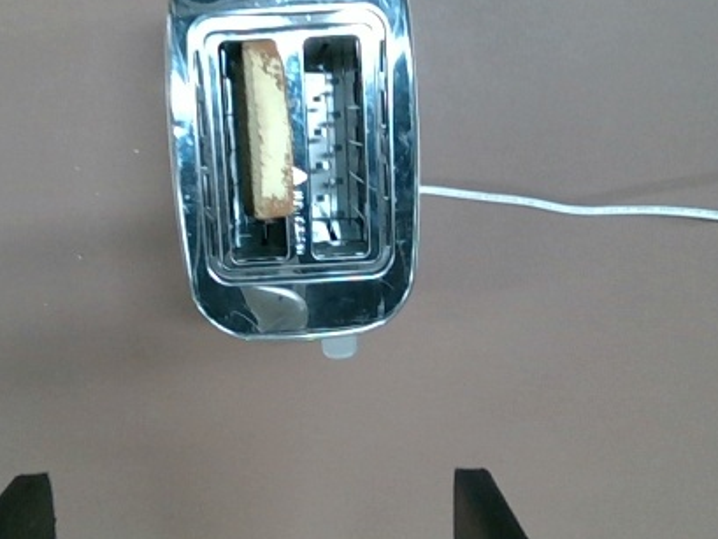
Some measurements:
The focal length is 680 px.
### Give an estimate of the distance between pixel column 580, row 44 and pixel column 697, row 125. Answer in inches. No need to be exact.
5

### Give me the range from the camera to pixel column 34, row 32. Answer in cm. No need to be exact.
55

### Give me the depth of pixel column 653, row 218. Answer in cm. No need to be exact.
64

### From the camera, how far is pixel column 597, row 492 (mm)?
701

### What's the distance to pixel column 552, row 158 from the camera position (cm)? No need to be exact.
62

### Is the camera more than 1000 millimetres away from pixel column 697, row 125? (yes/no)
No

